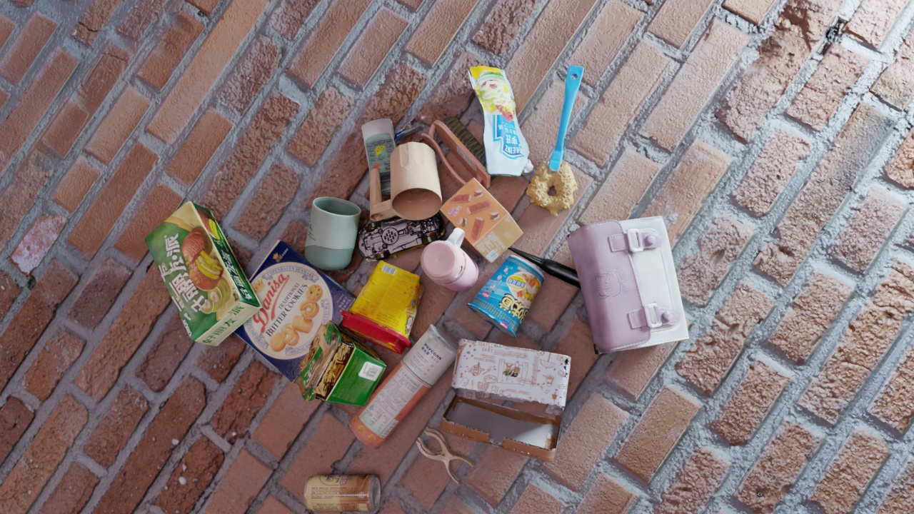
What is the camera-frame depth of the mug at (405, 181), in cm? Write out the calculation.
Opposite edges: (409, 141), (409, 220)
Physical size across the line of sight ~ 13.1 cm
Apparent size = 220 - 141 = 79 px
Focal length ~ 660 px
Depth = focal length * physical size / apparent size = 660 * 13.1 / 79 = 109.4 cm
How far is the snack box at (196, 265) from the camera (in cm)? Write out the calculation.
Opposite edges: (169, 215), (230, 334)
Physical size across the line of sight ~ 23.3 cm
Apparent size = sqrt((230 - 169)**2 + (334 - 215)**2) = 134 px
Depth = focal length * physical size / apparent size = 660 * 23.3 / 134 = 114.8 cm
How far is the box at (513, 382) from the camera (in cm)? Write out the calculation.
Opposite edges: (451, 382), (564, 407)
Physical size across the line of sight ~ 18.1 cm
Apparent size = sqrt((564 - 451)**2 + (407 - 382)**2) = 116 px
Depth = focal length * physical size / apparent size = 660 * 18.1 / 116 = 103.0 cm
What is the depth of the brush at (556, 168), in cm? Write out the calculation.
Opposite edges: (583, 67), (536, 204)
Physical size across the line of sight ~ 24.2 cm
Apparent size = sqrt((583 - 536)**2 + (204 - 67)**2) = 145 px
Depth = focal length * physical size / apparent size = 660 * 24.2 / 145 = 110.2 cm
